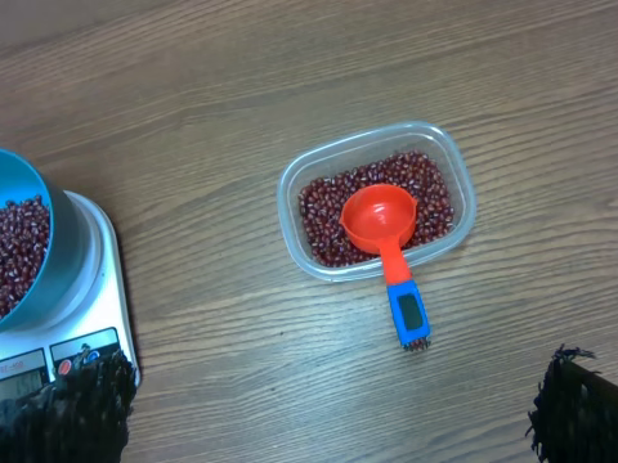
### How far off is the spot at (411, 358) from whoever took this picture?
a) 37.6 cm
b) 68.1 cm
a

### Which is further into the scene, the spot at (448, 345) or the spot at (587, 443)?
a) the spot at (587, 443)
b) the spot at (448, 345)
b

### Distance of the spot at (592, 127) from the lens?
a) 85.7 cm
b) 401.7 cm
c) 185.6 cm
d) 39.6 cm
d

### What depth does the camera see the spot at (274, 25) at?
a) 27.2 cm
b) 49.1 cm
b

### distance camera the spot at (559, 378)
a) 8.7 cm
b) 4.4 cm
a

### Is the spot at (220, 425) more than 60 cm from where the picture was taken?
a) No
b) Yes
a

